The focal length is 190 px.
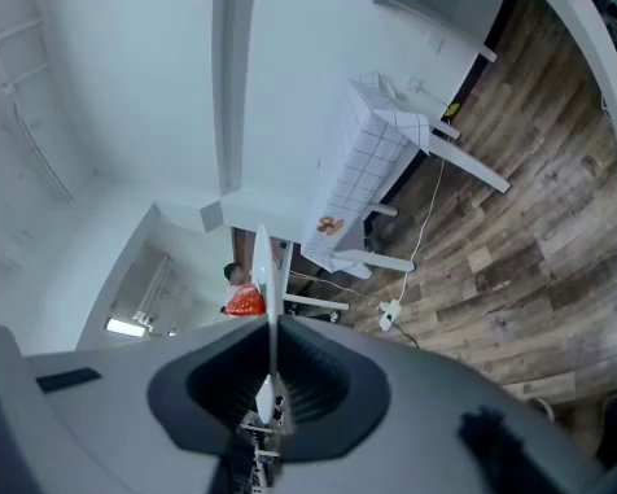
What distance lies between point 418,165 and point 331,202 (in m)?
0.94

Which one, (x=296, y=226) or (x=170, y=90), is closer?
(x=170, y=90)

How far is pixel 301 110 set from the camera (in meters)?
0.99

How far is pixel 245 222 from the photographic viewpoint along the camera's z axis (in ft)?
5.88

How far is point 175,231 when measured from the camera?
7.935 feet

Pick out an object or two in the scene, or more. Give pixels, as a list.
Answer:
- plate (267, 274)

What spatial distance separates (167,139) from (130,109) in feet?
1.22

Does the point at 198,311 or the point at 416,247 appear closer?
the point at 416,247

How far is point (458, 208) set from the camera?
36.70 inches

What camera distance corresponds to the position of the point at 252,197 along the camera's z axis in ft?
5.37

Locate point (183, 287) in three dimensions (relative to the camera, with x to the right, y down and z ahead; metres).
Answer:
(-2.850, 1.026, 4.001)

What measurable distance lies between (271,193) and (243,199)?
26.1 cm

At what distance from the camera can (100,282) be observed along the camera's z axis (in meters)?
1.18

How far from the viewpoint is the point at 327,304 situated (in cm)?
213.4

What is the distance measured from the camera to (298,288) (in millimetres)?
3229

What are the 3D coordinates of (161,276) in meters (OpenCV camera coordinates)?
(-2.770, 0.669, 3.140)

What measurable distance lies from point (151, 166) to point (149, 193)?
361 mm

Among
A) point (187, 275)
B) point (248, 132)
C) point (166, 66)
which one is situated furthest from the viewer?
point (187, 275)
